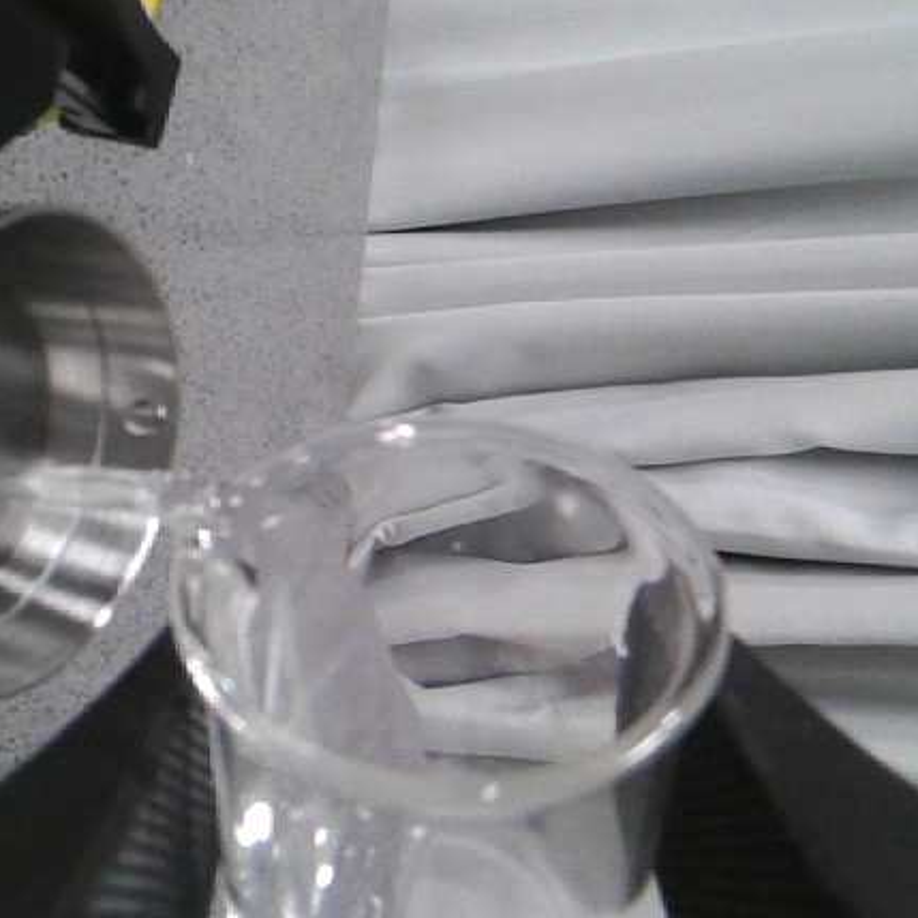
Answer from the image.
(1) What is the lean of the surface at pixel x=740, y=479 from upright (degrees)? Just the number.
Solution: 2
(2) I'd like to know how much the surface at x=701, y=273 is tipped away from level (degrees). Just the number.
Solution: 87
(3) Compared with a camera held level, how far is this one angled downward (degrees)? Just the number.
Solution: 16
